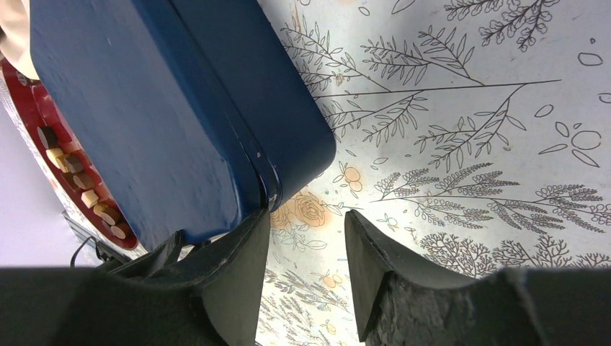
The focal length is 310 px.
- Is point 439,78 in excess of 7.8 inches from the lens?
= no
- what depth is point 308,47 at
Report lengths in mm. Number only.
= 164
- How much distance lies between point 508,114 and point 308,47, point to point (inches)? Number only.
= 3.9
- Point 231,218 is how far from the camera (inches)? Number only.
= 6.0
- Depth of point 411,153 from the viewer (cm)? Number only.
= 15.7
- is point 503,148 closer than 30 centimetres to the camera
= yes
